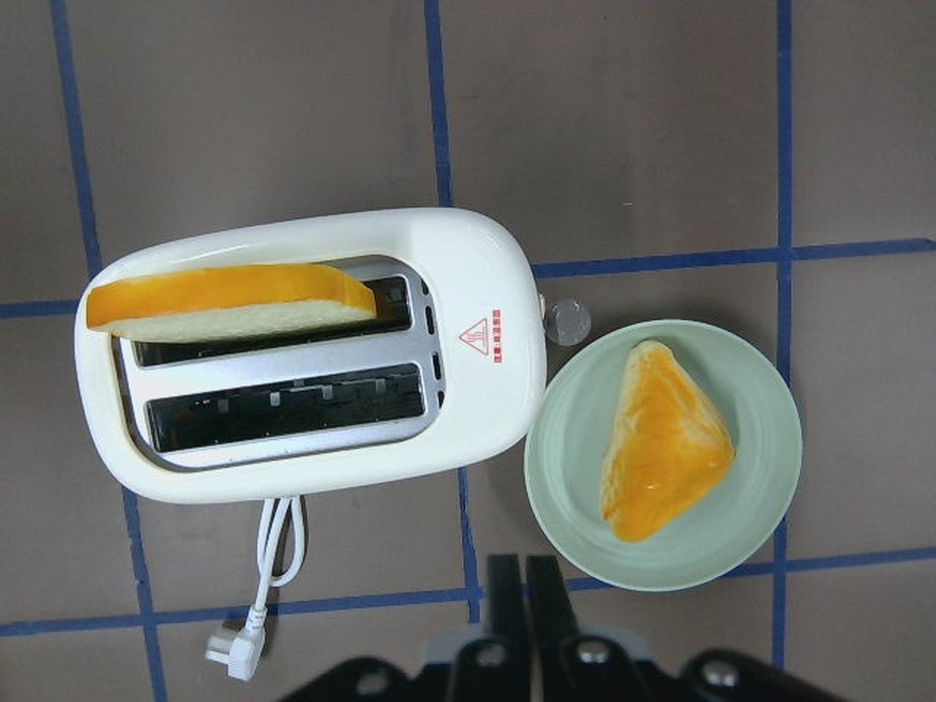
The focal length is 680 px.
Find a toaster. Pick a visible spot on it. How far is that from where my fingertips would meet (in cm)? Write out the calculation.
Where the fingertips would meet: at (522, 600), depth ≈ 16.0 cm
Toaster: at (427, 388), depth ≈ 32.7 cm
Forward = object depth − fingertip depth = 32.7 − 16.0 = 16.7 cm
Right of the fingertips ≈ -3.5 cm
Down from the fingertips ≈ -4.0 cm
Distance = √(forward² + right² + down²) = √(16.7² + (-3.5)² + (-4.0)²) = 17.5 cm
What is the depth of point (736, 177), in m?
0.479
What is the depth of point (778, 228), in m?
0.486
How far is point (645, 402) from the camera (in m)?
0.458
